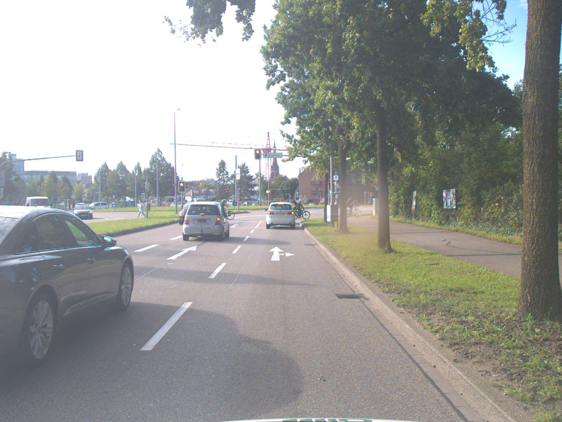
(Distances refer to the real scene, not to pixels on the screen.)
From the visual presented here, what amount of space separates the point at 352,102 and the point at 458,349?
37.6 feet

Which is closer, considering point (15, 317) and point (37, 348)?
point (15, 317)

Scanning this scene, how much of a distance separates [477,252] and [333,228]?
1493 centimetres

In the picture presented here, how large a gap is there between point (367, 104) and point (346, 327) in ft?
33.6

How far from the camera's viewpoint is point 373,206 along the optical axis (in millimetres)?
48498

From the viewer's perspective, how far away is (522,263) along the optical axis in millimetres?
12905

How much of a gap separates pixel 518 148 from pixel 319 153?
13.4m

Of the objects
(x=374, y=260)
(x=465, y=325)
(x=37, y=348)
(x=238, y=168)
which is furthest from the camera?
(x=238, y=168)

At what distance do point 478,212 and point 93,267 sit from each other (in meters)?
19.3

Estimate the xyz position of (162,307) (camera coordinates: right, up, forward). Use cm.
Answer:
(-180, -140, 868)

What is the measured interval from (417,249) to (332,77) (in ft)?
18.4

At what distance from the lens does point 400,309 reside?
784cm

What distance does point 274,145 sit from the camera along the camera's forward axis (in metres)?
51.6

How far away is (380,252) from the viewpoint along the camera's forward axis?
15.8 metres

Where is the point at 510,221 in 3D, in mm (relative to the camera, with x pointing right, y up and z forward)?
(7975, -349, 19442)

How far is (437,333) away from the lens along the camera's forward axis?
6.25m

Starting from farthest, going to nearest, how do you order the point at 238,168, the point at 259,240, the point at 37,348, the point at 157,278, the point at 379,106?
the point at 238,168 > the point at 259,240 > the point at 379,106 > the point at 157,278 > the point at 37,348

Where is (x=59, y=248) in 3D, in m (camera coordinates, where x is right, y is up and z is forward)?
(-2.42, -0.39, 6.26)

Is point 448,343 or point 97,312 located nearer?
point 448,343

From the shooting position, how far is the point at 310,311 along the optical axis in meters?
8.47

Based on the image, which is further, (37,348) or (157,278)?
(157,278)

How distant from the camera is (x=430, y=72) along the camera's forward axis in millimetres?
14019

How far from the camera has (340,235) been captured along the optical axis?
25.2 metres
